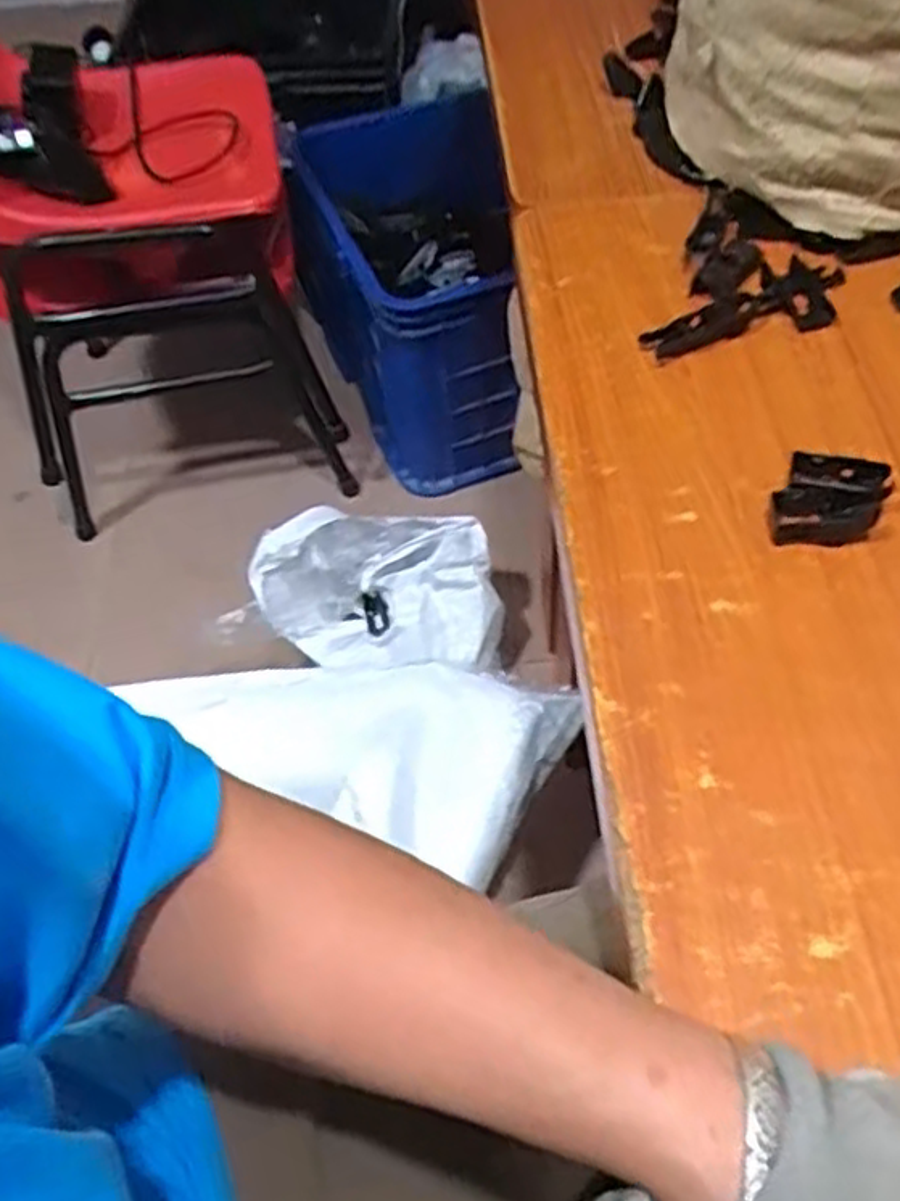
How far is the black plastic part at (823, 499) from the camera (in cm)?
49.6
